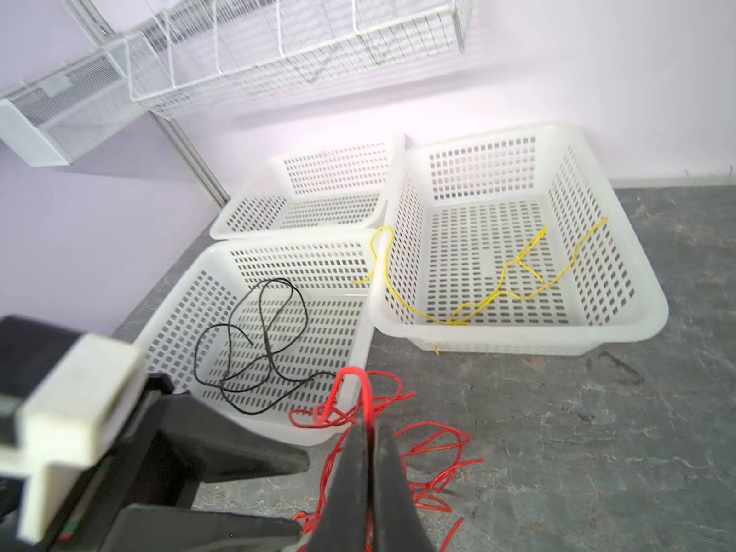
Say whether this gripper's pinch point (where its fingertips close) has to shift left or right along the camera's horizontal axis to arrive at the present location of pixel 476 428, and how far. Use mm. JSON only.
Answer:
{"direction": "right", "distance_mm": 119}

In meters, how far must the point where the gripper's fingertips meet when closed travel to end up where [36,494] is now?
0.116

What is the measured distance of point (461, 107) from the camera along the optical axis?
52.0 centimetres

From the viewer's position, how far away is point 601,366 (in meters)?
0.340

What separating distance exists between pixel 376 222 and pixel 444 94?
252mm

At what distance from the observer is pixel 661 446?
286 mm

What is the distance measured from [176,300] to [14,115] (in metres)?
0.355

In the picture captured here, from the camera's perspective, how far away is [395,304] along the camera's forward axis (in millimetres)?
376

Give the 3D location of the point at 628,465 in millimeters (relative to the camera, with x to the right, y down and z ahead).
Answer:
(235, 160, 286)

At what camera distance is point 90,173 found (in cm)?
65.7

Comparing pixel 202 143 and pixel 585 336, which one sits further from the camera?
pixel 202 143

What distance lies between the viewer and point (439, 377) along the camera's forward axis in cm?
38.6

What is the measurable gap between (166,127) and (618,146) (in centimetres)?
96.7

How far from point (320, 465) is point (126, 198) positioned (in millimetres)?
725

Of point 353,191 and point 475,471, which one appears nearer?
point 475,471

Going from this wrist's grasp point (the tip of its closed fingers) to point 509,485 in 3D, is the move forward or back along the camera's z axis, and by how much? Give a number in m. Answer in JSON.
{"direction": "forward", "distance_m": 0.208}

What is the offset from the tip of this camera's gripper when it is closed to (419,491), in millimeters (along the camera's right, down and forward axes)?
(54, 157, 226)

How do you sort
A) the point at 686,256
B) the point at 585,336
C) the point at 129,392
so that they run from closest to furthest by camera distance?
1. the point at 129,392
2. the point at 585,336
3. the point at 686,256

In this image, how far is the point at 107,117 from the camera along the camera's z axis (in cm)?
54.5

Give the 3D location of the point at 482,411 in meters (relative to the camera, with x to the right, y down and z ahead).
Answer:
(0.127, 0.140, 0.349)

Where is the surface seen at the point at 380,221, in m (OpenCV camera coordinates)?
(0.019, -0.076, 0.458)

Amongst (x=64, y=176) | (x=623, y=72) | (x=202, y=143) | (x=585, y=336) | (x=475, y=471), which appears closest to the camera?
(x=585, y=336)

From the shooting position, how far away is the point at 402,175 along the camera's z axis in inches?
19.40

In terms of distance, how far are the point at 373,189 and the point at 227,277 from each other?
342 mm

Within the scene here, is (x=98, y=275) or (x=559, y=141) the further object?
(x=98, y=275)

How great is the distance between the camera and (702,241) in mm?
389

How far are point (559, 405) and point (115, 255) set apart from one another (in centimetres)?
87.9
